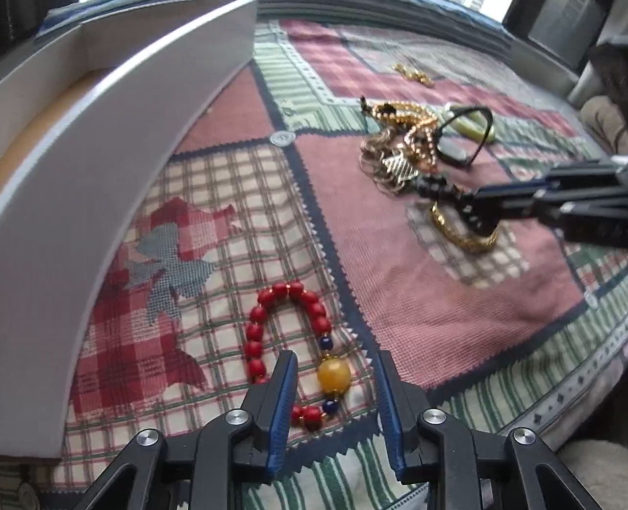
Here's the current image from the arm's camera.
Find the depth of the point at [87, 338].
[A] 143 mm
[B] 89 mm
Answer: [A]
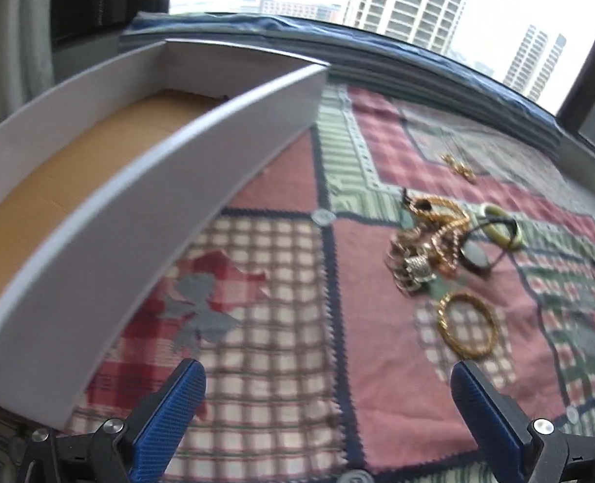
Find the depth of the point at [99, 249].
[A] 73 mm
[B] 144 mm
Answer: [B]
